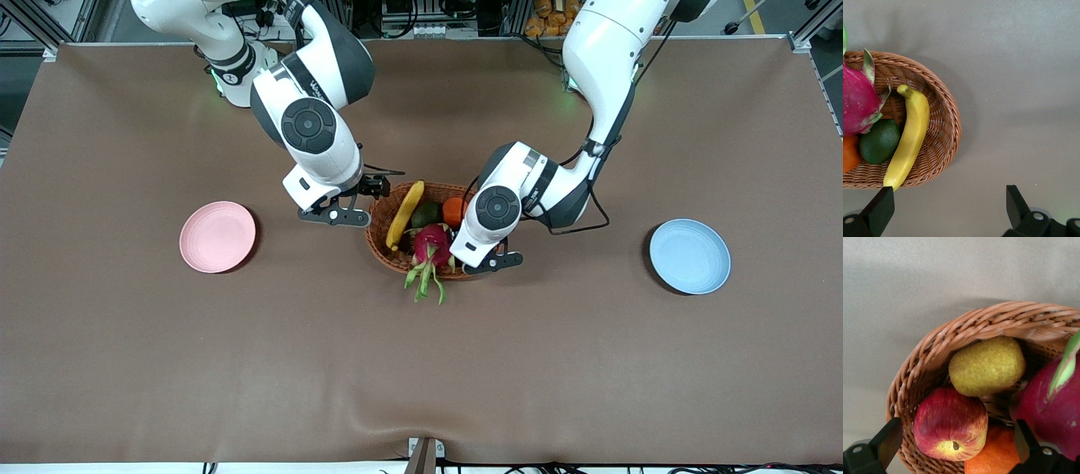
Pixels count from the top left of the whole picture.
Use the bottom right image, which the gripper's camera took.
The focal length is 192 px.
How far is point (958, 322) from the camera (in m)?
0.141
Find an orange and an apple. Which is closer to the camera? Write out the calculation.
Orange: at (996, 457), depth ≈ 18.5 cm
Apple: at (950, 423), depth ≈ 16.0 cm
Depths: 16.0 < 18.5
Closer: apple
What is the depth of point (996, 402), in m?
0.226
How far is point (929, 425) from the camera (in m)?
0.163
